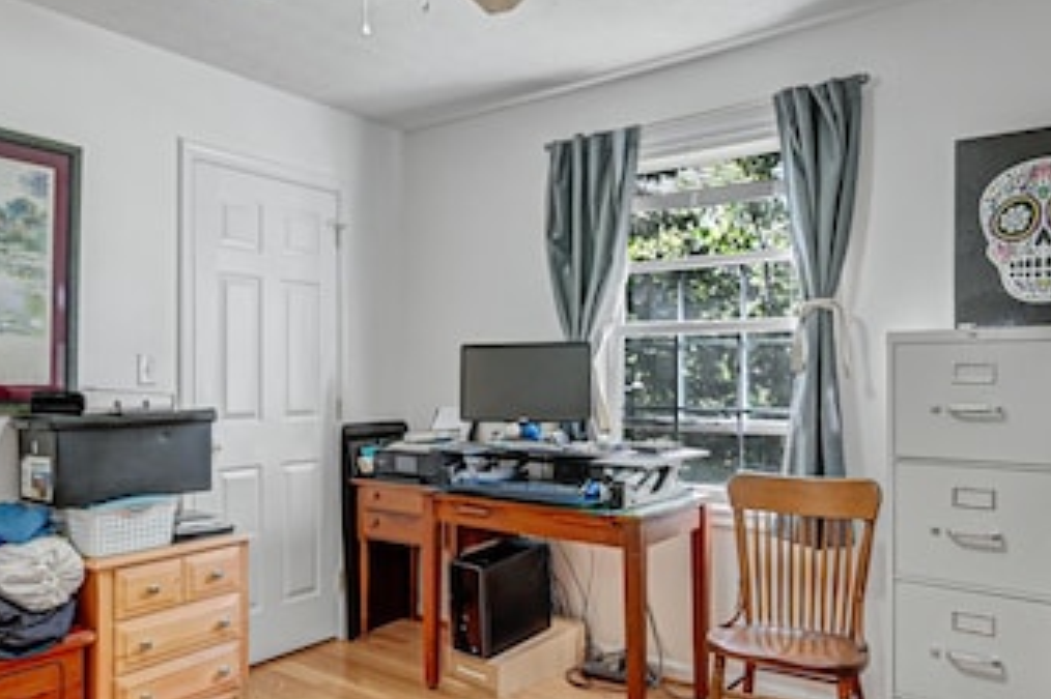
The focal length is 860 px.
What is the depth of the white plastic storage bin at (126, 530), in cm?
282.6
